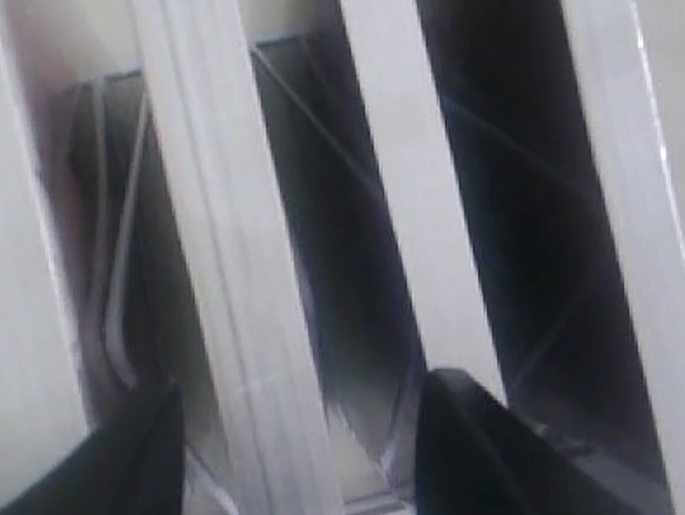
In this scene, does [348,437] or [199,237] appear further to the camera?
[348,437]

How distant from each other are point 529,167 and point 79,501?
121mm

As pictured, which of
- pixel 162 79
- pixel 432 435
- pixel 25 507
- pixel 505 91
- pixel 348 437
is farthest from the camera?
pixel 348 437

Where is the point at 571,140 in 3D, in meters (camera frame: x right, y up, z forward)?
(0.038, 0.020, 0.147)

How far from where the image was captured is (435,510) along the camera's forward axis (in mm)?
111

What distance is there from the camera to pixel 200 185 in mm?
132

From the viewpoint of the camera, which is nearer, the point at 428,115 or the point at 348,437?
the point at 428,115

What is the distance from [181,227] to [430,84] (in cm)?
4.5

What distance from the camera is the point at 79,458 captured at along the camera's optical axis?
89mm

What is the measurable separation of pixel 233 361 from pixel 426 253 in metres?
0.035

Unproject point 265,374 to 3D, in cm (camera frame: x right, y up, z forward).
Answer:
(-1.2, -1.8, 13.2)

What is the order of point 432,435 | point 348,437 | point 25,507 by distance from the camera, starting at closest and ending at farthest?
point 25,507 < point 432,435 < point 348,437

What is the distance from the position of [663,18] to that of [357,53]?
258 mm

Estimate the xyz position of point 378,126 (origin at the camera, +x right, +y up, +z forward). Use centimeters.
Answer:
(0.6, 2.1, 13.6)

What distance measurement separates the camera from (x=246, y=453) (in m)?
0.132

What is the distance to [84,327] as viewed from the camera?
142 millimetres

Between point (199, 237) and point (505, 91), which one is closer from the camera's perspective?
point (199, 237)

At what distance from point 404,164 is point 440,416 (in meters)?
0.045

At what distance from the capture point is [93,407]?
13.5cm

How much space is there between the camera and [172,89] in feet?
0.432

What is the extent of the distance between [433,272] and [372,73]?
0.108 feet

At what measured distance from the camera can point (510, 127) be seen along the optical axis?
18.2 cm

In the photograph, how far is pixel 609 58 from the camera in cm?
13.8
